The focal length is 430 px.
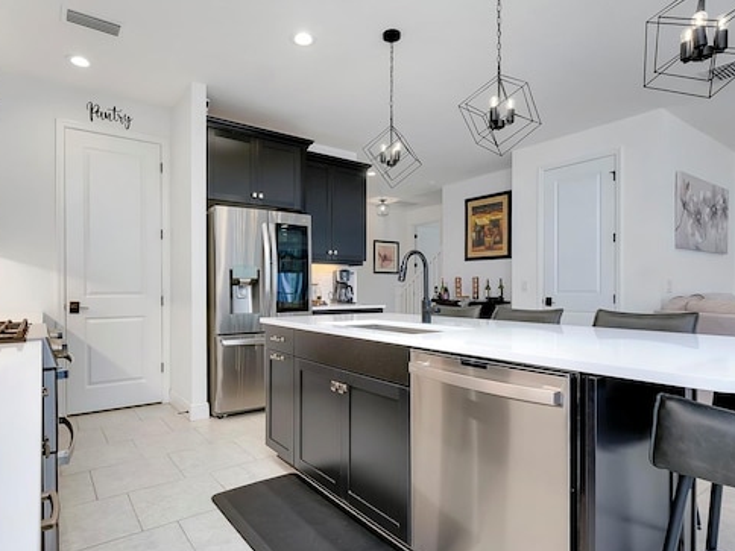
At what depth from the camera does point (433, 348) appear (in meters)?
1.58

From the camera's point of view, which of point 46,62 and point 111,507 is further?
point 46,62

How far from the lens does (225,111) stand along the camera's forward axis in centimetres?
422

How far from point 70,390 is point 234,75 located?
2.97 m

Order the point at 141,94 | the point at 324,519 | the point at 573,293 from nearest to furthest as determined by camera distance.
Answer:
the point at 324,519
the point at 141,94
the point at 573,293

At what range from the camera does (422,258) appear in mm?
2264

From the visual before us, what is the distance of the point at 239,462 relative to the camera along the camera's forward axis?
2707mm

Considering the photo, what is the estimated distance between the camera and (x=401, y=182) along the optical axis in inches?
269

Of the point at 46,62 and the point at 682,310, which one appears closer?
the point at 46,62

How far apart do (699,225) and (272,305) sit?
15.0 feet

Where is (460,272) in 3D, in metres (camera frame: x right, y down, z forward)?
(1.41, -0.04, 6.78)

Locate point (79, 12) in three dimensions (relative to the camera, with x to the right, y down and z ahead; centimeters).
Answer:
(-179, -163, 263)

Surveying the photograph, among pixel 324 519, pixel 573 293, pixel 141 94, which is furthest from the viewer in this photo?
pixel 573 293

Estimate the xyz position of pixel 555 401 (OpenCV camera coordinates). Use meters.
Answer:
(0.52, 0.36, 1.25)

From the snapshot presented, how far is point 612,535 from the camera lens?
4.19ft

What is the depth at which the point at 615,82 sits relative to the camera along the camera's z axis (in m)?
3.72

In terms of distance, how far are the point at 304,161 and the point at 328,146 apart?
0.97 meters

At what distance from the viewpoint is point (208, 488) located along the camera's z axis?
236cm

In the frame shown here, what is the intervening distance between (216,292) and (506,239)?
13.4 feet

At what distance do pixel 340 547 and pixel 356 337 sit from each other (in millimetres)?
899

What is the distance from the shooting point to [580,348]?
1.45 m

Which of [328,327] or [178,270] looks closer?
[328,327]

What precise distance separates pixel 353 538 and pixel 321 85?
332 cm
